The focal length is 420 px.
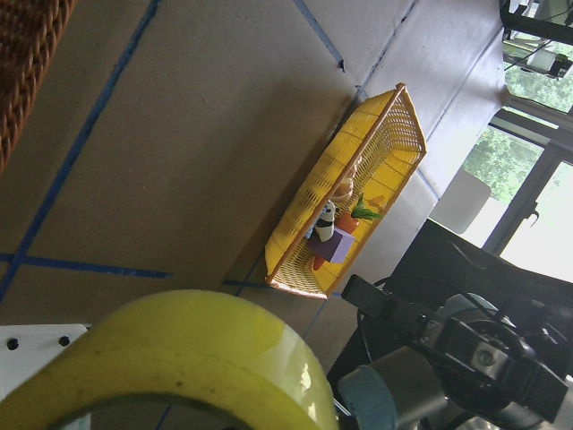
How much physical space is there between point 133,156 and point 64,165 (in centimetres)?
7.3

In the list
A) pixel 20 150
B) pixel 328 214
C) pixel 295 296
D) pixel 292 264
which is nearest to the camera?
pixel 20 150

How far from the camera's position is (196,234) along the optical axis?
0.593 m

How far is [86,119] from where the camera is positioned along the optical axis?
39.4cm

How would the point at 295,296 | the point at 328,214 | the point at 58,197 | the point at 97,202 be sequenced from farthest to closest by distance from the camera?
the point at 295,296 > the point at 328,214 > the point at 97,202 > the point at 58,197

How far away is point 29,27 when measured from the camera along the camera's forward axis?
0.277 metres

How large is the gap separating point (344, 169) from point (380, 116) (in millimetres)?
104

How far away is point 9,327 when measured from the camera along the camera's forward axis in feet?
1.461

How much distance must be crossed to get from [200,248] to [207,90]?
0.783ft

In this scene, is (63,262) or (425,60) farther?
(425,60)

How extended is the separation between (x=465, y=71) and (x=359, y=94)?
45.0cm

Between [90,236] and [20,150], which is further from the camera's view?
[90,236]

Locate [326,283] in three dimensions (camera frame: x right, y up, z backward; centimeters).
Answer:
(8.7, -14.6, -92.3)

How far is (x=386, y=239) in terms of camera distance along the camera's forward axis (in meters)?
1.228

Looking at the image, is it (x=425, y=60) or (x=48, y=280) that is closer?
(x=48, y=280)

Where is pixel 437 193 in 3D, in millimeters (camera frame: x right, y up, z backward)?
(494, 80, -1368)

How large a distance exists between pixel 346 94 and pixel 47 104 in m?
0.464

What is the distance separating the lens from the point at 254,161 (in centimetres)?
60.7

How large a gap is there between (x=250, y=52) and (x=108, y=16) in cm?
17.8

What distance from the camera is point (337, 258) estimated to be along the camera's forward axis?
83.6cm

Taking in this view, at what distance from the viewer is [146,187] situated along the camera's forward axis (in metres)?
0.486

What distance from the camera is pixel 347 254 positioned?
925 mm

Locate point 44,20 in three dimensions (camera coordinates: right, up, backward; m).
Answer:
(-0.160, 0.131, -0.274)
